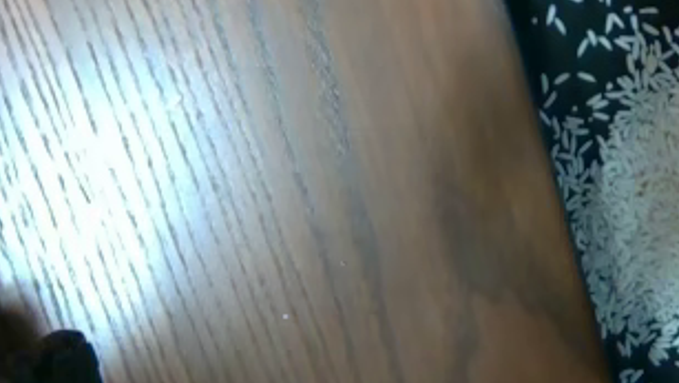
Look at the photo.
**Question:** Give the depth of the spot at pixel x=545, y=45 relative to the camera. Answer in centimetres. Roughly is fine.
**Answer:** Looks like 24 cm.

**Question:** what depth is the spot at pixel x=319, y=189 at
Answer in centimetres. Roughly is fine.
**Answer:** Approximately 25 cm.

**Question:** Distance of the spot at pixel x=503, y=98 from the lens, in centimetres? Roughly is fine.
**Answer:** It's 25 cm away.

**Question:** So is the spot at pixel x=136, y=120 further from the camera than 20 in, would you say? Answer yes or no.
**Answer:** no

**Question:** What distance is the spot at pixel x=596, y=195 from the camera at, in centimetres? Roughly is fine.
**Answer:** Approximately 25 cm.

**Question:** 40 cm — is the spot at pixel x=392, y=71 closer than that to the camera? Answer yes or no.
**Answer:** yes

